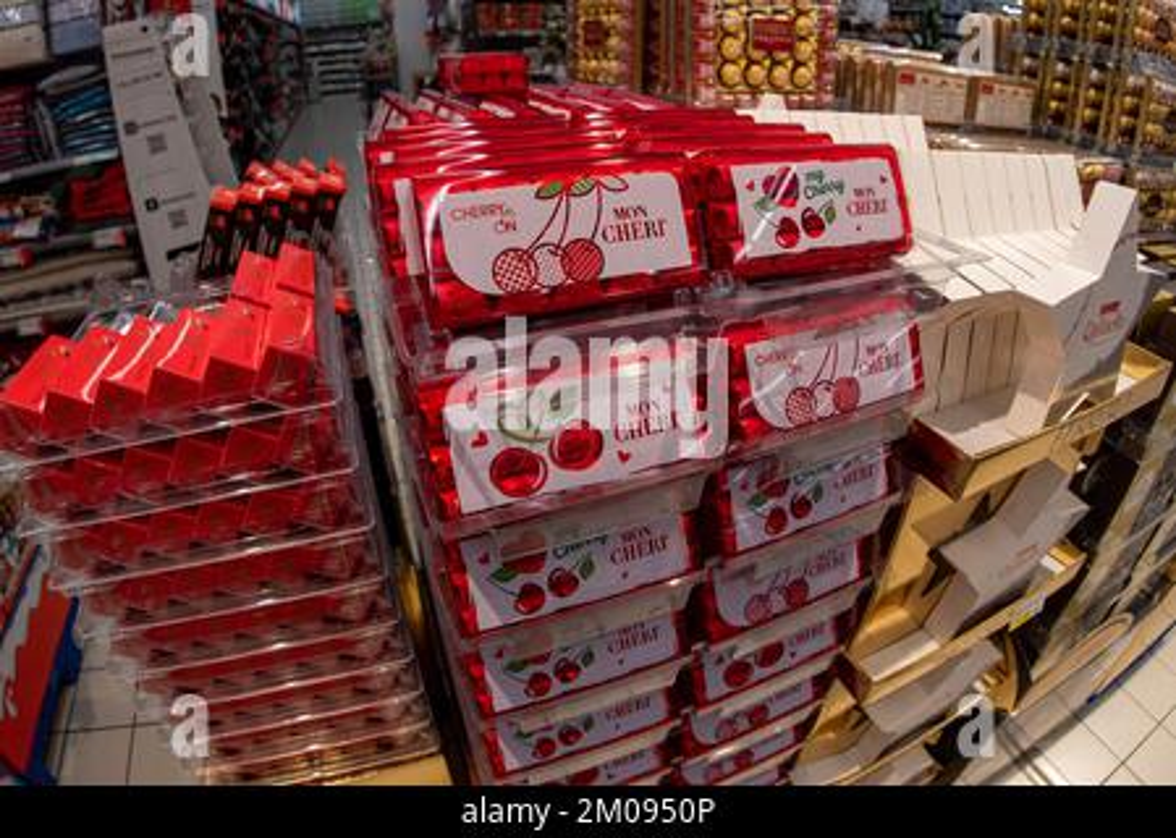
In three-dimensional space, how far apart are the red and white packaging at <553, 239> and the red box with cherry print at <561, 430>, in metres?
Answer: 0.129 m
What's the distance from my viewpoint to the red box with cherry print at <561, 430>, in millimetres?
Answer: 596 mm
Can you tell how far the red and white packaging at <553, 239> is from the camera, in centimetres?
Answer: 58.5 cm
